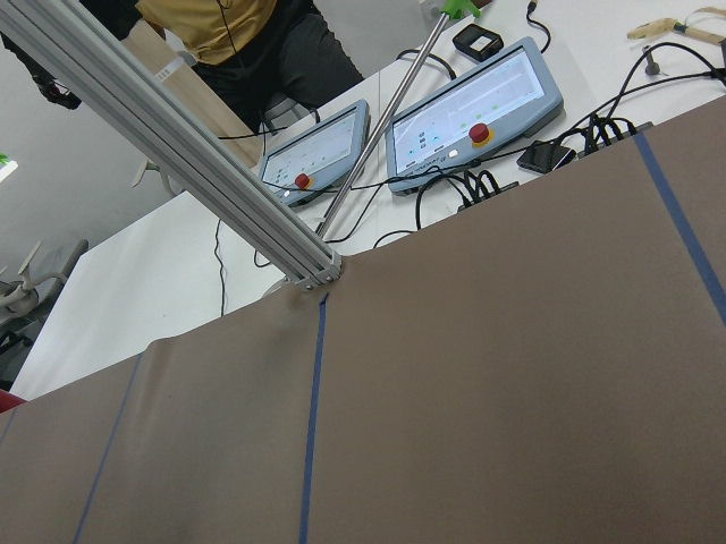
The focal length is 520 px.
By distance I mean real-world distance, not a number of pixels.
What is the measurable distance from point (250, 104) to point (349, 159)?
71.8cm

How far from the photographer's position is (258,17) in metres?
1.465

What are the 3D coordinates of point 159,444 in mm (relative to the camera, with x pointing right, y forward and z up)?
(-278, 710, -237)

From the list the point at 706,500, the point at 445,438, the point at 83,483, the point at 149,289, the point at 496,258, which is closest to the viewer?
the point at 706,500

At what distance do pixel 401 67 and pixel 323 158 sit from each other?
292mm

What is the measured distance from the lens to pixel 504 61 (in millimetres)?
888

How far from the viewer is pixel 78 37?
45.1 cm

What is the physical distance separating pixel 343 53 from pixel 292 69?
15.0 cm

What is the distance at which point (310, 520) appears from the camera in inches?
19.73

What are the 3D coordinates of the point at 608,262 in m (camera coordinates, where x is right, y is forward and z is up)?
(0.221, 0.474, 0.007)

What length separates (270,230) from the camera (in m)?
0.619

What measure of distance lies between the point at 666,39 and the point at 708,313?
1.714 feet

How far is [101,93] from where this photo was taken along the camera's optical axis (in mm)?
489

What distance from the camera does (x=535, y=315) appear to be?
0.486 m

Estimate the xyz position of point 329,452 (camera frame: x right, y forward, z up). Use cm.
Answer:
(-3.5, 53.4, -18.6)

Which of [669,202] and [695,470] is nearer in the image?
[695,470]

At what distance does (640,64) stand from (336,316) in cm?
55.8

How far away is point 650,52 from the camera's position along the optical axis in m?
0.735

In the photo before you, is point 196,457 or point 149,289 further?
point 149,289

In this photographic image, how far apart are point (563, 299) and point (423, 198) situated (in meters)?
0.405

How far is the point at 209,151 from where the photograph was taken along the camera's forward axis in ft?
1.768

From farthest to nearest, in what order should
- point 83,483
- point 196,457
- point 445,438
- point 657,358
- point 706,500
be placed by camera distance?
1. point 83,483
2. point 196,457
3. point 445,438
4. point 657,358
5. point 706,500

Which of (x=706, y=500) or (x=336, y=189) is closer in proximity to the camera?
(x=706, y=500)
